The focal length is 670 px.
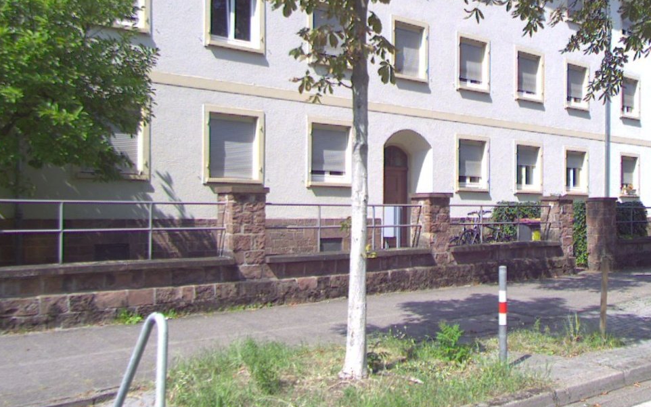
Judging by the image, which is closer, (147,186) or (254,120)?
(147,186)

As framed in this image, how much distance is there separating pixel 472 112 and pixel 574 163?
5.70 meters

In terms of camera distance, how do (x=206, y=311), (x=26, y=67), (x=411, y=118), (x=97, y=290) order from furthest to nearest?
(x=411, y=118), (x=26, y=67), (x=206, y=311), (x=97, y=290)

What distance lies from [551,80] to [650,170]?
7.23 m

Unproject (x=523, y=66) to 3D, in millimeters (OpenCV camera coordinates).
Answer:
(6616, -4415, 21874)

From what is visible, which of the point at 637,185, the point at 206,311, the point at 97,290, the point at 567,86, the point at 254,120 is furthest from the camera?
the point at 637,185

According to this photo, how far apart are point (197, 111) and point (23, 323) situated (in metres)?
8.31

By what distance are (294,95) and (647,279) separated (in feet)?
30.1

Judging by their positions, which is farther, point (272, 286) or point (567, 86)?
point (567, 86)

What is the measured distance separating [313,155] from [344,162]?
96 centimetres

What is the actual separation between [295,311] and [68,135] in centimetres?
382

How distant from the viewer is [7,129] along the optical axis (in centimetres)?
1076

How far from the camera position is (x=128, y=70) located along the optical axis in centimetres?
1217

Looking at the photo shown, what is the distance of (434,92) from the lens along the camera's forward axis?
19439mm

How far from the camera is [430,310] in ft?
28.8

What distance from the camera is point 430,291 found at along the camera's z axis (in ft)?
34.7

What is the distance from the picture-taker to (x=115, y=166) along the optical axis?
11771 mm

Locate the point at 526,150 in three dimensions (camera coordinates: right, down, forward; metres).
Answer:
(6.76, -1.72, 22.02)

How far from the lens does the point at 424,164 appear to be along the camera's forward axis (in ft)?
64.0

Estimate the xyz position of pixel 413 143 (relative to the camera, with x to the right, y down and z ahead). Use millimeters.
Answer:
(2604, -1675, 19545)

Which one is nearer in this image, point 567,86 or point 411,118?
point 411,118

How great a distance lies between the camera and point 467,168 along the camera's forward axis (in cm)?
2043

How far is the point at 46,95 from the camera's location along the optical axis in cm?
1015
